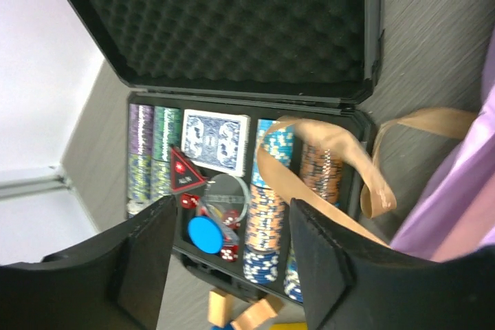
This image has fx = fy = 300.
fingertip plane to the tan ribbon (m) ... 0.12
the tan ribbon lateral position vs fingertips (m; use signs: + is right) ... 0.19
